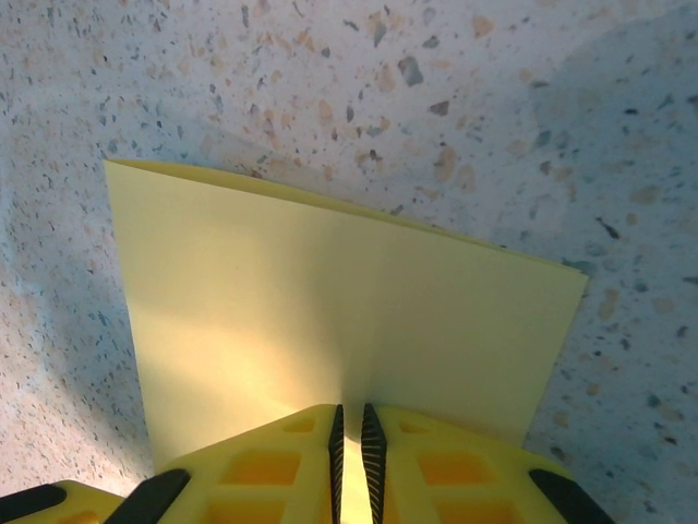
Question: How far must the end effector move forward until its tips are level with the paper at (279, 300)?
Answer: Still 1.0 centimetres.

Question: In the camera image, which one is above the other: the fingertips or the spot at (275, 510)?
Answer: In the camera image, the fingertips are above the spot at (275, 510).

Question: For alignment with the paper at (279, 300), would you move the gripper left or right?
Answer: Left, as far as I can tell.

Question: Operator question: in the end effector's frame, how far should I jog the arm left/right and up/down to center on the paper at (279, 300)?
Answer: Move 1.7 centimetres to the left and 2.5 centimetres up.

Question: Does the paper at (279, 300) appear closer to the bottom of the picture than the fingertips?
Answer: No.

